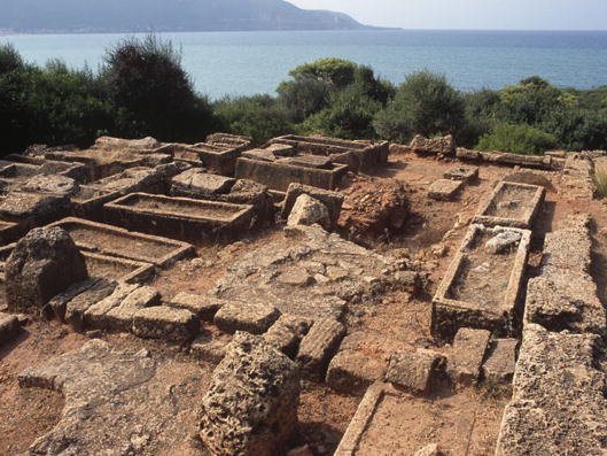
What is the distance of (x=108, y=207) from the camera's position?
763cm

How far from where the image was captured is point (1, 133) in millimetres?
12274

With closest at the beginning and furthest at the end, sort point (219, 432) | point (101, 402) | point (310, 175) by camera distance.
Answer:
point (219, 432), point (101, 402), point (310, 175)

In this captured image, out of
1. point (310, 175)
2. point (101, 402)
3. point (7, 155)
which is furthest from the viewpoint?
point (7, 155)

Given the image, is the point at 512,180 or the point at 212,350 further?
the point at 512,180

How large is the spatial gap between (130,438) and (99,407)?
0.44 m

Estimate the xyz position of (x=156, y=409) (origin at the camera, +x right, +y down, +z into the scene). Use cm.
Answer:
(-102, 127, 386)

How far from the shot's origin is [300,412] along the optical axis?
386 centimetres

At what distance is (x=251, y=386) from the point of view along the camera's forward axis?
3190 millimetres

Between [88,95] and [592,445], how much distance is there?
1514cm

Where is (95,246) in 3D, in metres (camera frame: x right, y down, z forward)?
(-2.51, 0.22, 6.70)

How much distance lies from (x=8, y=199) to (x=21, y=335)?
3.03 meters

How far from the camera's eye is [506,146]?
47.1 feet

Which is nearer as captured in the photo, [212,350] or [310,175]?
[212,350]

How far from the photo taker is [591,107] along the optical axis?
30.1m

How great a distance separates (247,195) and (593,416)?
5.63 m

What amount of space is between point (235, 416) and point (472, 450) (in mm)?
1433

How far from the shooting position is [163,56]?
16.6 meters

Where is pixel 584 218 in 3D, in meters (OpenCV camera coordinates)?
(3.94, -0.13, 7.69)

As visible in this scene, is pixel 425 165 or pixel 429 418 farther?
pixel 425 165

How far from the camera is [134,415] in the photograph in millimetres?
3806

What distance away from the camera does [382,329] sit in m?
4.94

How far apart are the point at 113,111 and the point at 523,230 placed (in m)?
12.2
